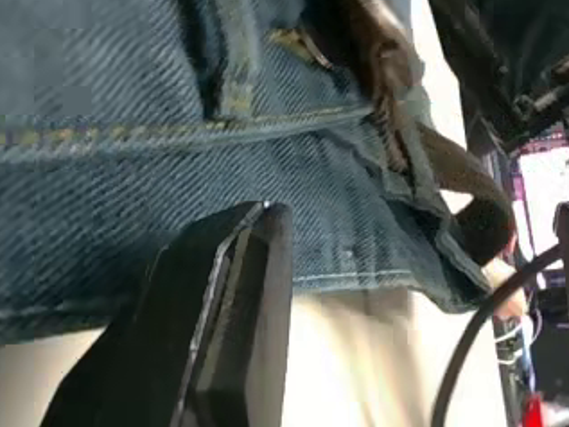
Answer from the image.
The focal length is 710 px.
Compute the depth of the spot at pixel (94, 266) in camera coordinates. I'd say 8.8 cm.
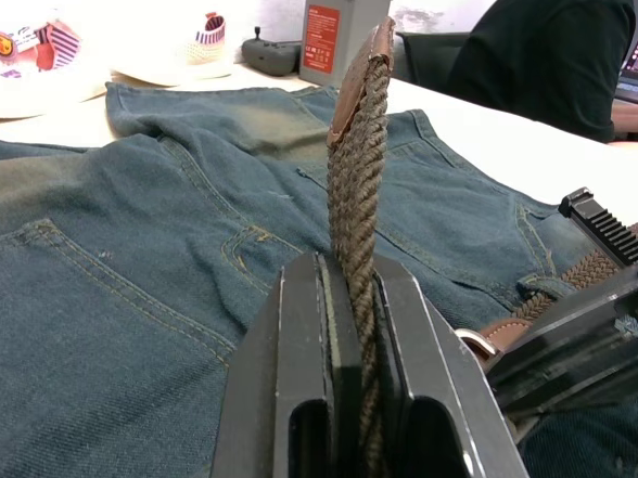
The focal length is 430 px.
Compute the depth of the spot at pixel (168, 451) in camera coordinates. I'd say 15.3 cm.
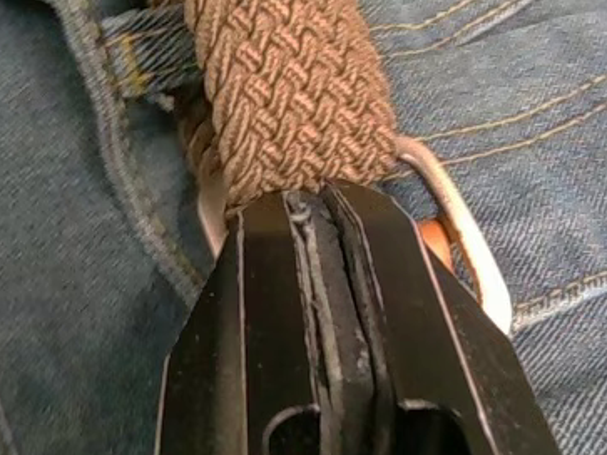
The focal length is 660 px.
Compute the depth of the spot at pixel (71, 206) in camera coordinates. I'd say 11.4 cm.
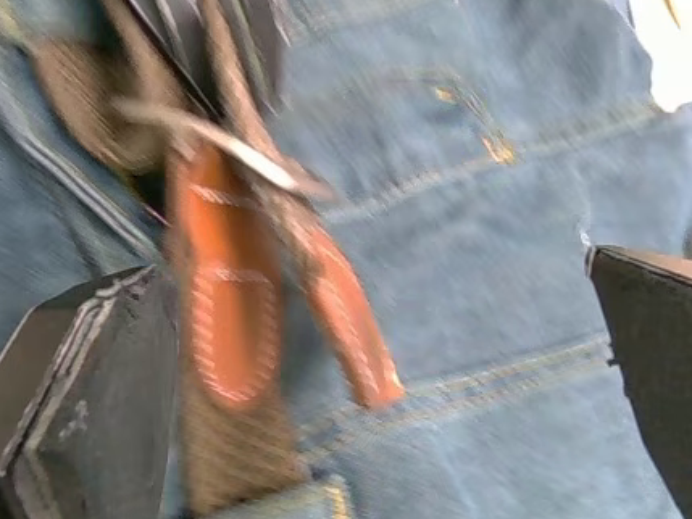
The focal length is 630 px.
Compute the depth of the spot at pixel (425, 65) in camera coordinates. I'd say 24.9 cm.
